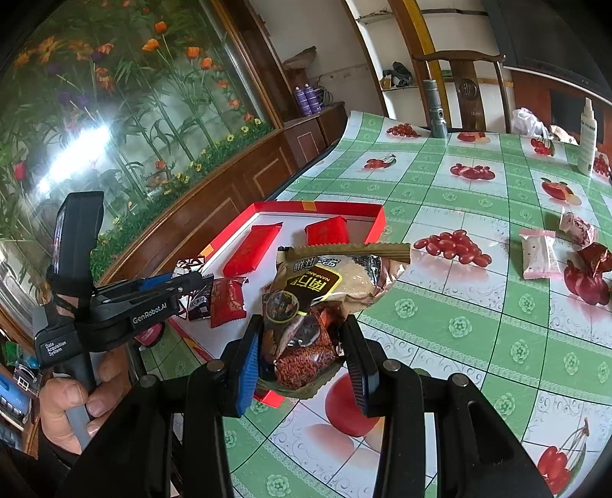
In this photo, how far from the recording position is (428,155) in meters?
0.410

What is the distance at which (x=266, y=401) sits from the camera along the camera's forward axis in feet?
0.547

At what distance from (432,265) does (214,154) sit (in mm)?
1184

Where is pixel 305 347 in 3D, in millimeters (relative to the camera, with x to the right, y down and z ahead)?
(1, 36, 94)

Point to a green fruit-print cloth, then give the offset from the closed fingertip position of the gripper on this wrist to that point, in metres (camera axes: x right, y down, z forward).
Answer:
(478, 326), offset (0.157, 0.023, 0.034)

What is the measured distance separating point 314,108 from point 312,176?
1164 mm

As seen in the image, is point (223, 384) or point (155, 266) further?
point (155, 266)

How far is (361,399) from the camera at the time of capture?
0.068m

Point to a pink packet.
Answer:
(541, 255)

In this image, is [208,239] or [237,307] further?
[208,239]

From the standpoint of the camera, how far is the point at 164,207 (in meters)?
0.927

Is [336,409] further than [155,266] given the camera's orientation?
No

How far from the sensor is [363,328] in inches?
8.36

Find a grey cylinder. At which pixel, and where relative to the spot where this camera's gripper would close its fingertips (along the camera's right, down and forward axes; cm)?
(436, 111), offset (32.0, -39.2, 28.9)

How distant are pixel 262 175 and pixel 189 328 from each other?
1.142m

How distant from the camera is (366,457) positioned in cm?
12.7

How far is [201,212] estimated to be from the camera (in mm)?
1030

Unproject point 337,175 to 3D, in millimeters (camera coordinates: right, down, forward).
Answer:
(73, -177, 471)

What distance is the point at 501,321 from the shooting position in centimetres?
15.3

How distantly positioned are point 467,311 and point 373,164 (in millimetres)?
371
